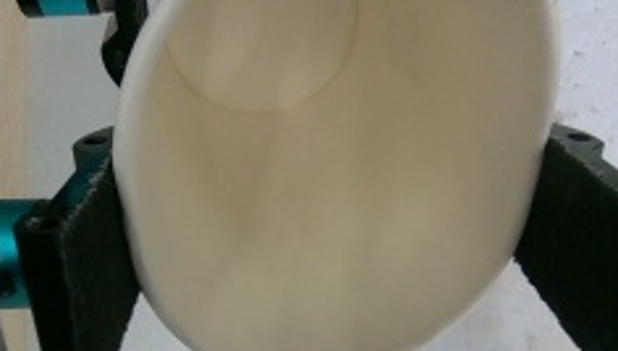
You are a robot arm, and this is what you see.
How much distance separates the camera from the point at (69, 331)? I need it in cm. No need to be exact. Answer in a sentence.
The point at (69, 331) is at a depth of 7 cm.
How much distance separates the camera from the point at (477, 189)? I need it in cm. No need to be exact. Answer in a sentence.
The point at (477, 189) is at a depth of 11 cm.
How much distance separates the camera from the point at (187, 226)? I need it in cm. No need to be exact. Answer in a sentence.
The point at (187, 226) is at a depth of 10 cm.
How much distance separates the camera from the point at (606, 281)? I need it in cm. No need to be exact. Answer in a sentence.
The point at (606, 281) is at a depth of 8 cm.
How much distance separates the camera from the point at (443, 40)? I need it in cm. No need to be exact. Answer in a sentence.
The point at (443, 40) is at a depth of 11 cm.
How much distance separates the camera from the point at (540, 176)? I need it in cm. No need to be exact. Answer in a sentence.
The point at (540, 176) is at a depth of 10 cm.
